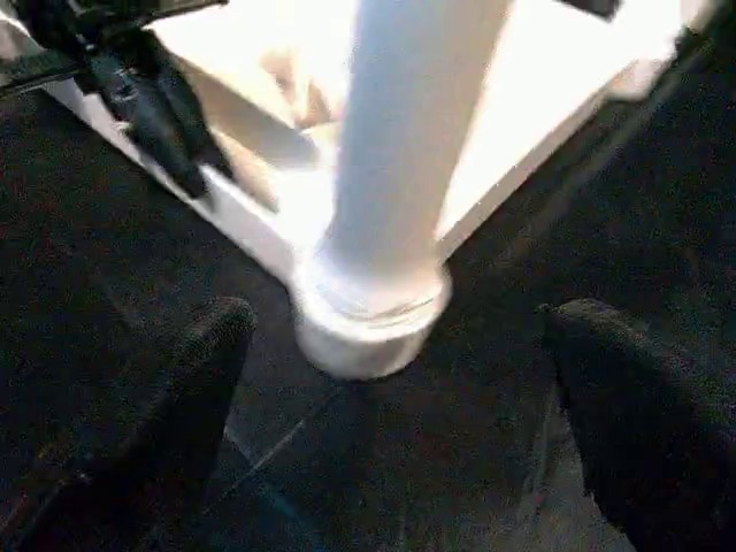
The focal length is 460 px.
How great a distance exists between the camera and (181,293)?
0.231 meters

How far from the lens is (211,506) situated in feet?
0.568

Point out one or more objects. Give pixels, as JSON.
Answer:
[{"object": "round corner socket", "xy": [368, 322]}]

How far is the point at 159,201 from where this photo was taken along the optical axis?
0.885ft
